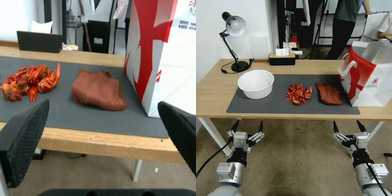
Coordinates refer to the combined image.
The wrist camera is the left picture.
**Question:** Can you tell if the takeout bag @ [178, 54] is closer to the camera than the point at [104, 10]?
[a] Yes
[b] No
**Answer:** [a] Yes

**Question:** Does the point at [7, 87] appear deeper in the image than the point at [100, 13]?
[a] Yes
[b] No
**Answer:** [b] No

**Question:** What is the depth value of the point at [37, 163]?
[a] 181 cm
[b] 111 cm
**Answer:** [b] 111 cm

**Question:** Tell me if the point at [170, 70] is farther away than the point at [4, 179].
[a] No
[b] Yes
**Answer:** [b] Yes

**Question:** Tell me the distance between the camera and the point at [169, 147].
[a] 54 cm
[b] 26 cm
[c] 13 cm
[d] 6 cm
**Answer:** [b] 26 cm

**Question:** How far is the point at [100, 13] away from the takeout bag @ [178, 54]?
[a] 95 cm
[b] 58 cm
[c] 157 cm
[d] 260 cm
**Answer:** [d] 260 cm

